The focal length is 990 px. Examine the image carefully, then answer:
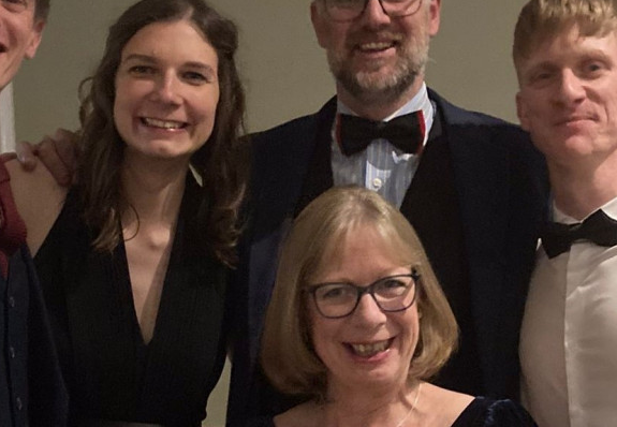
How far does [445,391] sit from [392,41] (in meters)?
0.82

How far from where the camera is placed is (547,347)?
5.86 feet

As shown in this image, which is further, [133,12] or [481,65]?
[481,65]

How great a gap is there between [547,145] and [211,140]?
27.0 inches

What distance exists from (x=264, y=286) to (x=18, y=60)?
2.04 feet

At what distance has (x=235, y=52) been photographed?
205 cm

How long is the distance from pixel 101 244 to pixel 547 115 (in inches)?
34.0

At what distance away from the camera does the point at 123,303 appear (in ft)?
6.18

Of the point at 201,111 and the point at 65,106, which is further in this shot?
the point at 65,106

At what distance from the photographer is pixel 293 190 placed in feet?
6.76

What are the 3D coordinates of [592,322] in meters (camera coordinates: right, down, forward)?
(0.49, 0.19, 1.72)

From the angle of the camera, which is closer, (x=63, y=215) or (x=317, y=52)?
(x=63, y=215)

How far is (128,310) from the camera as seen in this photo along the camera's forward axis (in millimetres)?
1881

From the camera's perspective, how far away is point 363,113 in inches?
85.4

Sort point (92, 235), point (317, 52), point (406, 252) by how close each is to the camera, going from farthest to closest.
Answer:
point (317, 52)
point (92, 235)
point (406, 252)

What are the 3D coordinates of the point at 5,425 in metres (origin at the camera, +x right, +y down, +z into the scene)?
(-0.49, 0.34, 1.60)

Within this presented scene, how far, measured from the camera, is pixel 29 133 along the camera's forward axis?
3829 mm

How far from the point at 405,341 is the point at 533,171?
0.56m

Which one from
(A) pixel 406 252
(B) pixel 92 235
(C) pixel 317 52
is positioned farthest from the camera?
(C) pixel 317 52

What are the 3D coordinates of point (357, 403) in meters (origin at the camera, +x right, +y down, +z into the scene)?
(0.08, 0.32, 1.66)

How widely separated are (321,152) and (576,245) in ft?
2.06

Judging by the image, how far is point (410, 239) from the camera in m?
1.66

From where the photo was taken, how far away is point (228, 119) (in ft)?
6.72
